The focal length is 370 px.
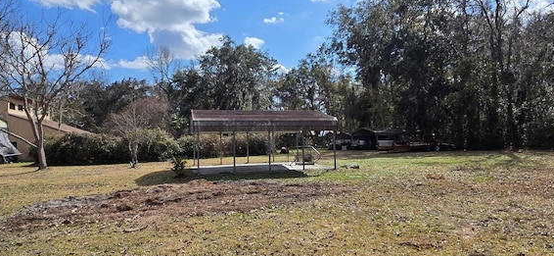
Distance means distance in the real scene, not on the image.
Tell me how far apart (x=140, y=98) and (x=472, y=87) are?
3401cm

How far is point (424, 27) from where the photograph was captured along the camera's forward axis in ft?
112

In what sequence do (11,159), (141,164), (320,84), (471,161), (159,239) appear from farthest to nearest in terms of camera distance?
(320,84) > (11,159) > (141,164) > (471,161) > (159,239)

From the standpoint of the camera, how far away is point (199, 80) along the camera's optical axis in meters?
42.6

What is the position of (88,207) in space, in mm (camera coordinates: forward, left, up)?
(8376, 4265, -1793)

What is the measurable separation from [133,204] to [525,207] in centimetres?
817

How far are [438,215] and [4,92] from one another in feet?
76.9

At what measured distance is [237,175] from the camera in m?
14.1

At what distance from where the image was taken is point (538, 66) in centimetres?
2731

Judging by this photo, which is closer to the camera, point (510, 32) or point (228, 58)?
point (510, 32)

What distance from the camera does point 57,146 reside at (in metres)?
24.4

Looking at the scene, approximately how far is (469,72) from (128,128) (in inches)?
985

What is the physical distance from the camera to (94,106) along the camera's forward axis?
152 ft

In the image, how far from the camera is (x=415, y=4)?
34.5m

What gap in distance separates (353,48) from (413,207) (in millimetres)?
33087

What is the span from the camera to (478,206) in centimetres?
769

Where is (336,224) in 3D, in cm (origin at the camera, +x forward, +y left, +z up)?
(643, -101, -164)

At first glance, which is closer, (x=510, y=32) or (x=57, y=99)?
(x=510, y=32)

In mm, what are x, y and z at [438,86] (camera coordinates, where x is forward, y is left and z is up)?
(32059, -13653, 3493)

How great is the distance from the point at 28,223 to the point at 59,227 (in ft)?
2.77

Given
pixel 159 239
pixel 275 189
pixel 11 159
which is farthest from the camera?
pixel 11 159

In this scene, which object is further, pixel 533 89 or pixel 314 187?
pixel 533 89

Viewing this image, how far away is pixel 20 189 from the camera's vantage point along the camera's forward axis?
11668 millimetres
